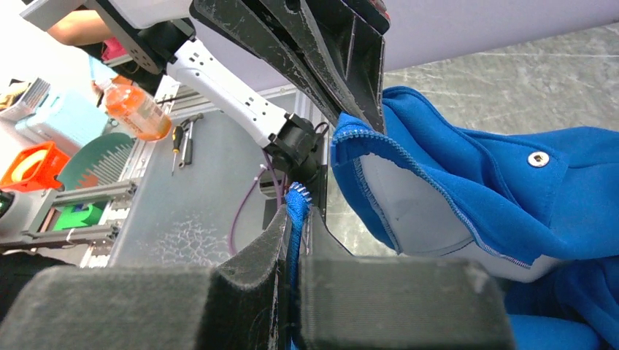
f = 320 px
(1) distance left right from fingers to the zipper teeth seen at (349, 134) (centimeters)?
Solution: 2.0cm right
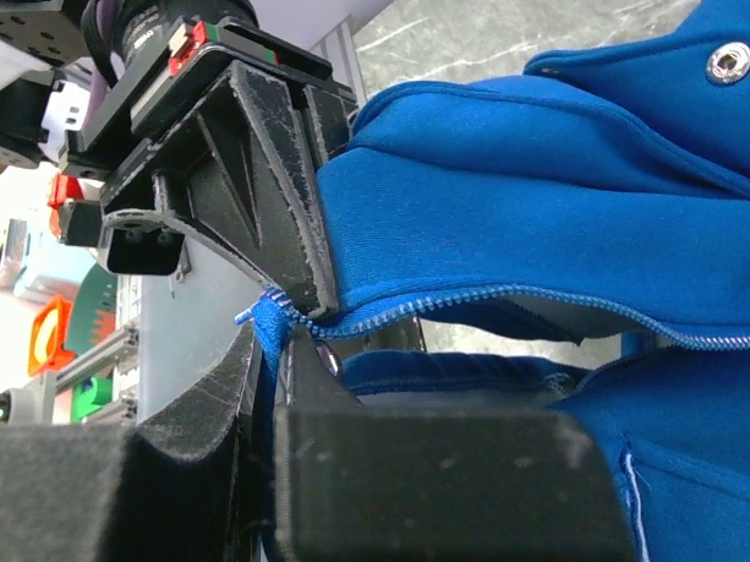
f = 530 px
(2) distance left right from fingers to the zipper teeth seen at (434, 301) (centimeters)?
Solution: 4.3cm right
